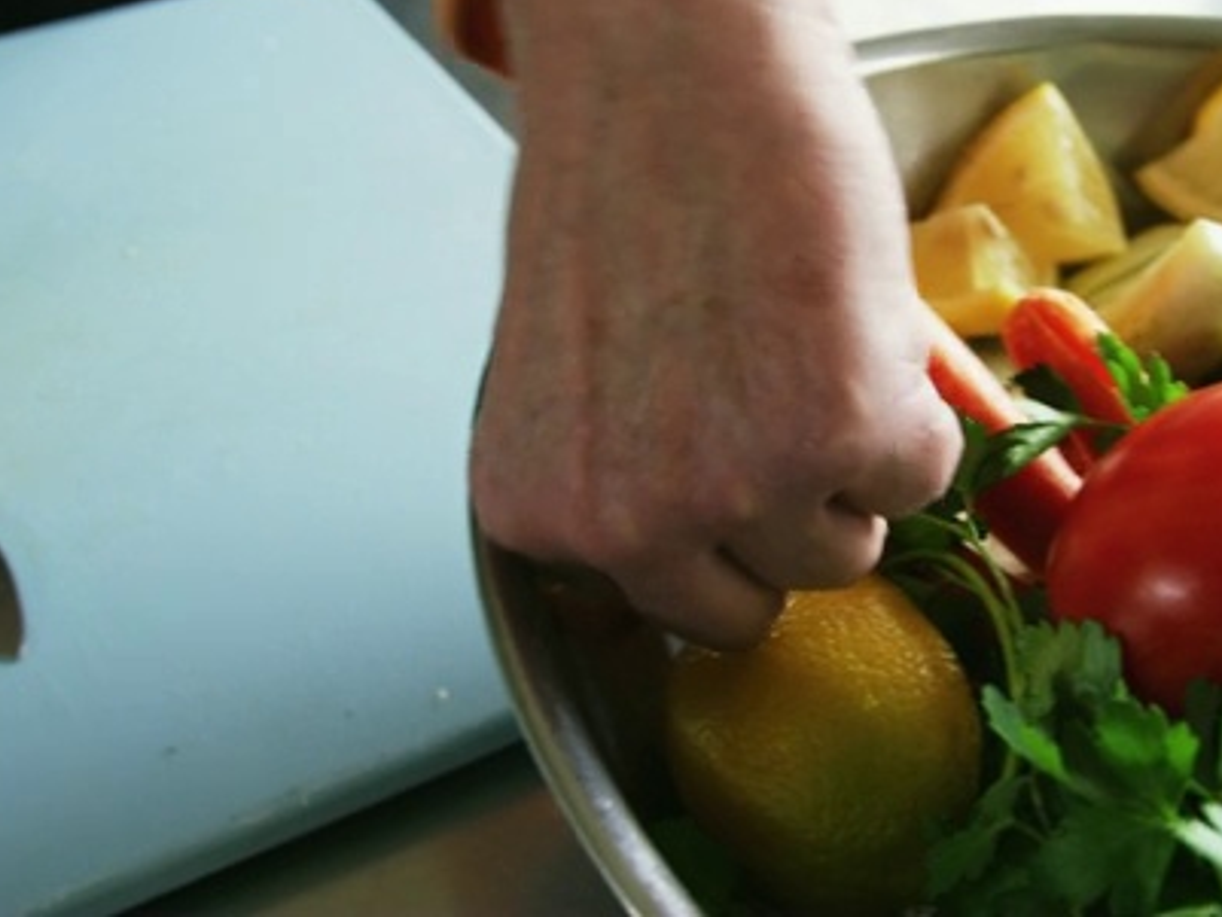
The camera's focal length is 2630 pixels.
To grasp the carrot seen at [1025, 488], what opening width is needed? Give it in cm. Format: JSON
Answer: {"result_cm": 1.9}
